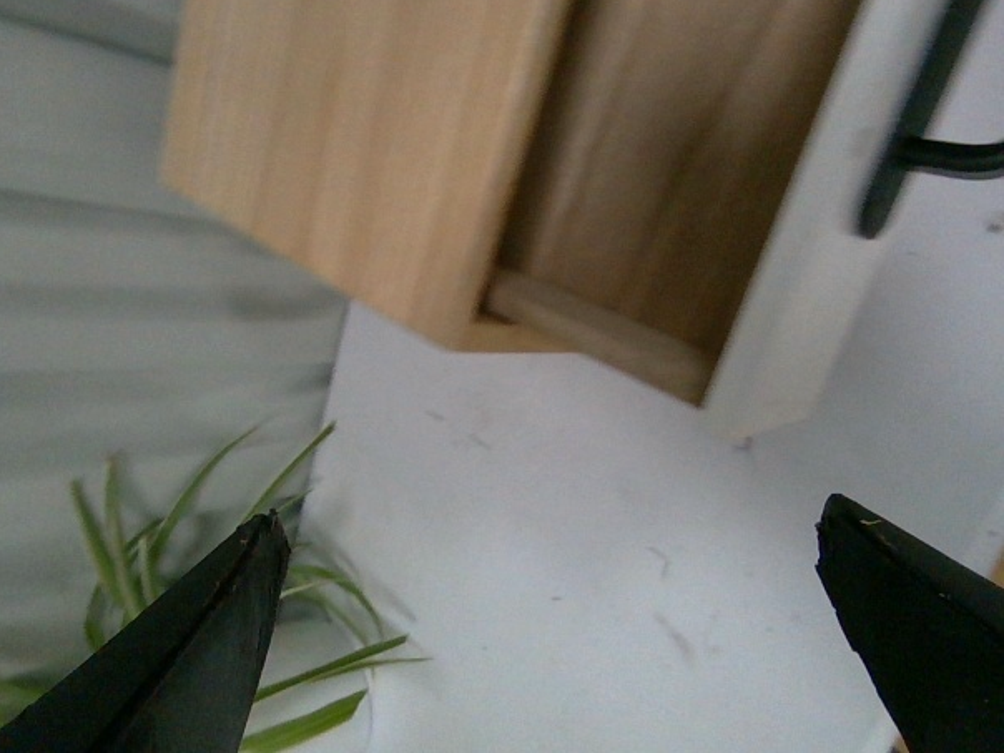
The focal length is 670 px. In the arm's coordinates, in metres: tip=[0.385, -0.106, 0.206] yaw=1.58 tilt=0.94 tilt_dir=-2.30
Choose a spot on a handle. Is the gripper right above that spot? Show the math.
Handle: pixel (910, 153)
Going straight down, the gripper lands at: (920, 440)
Gap right in the picture ≈ 0.030 m
Gap up in the picture ≈ 0.079 m
Picture right, in the arm's axes = (cos(yaw), sin(yaw)) = (cos(1.58), sin(1.58)) = (-0.009, 1.000)
Picture up, in the arm's axes = (-sin(yaw), cos(yaw)) = (-1.000, -0.009)
Move = gap right × picture right + gap up × picture up = 0.030 × (-0.009, 1.000) + 0.079 × (-1.000, -0.009) = (-0.079, 0.029) m
New position = tip + move = (0.385, -0.106) + (-0.079, 0.029) = (0.306, -0.077) m
Distance to move = √((-0.079)² + 0.029²) = 0.084 m
Lined up (within 0.02 m)? 0.084 ≥ 0.02, so no
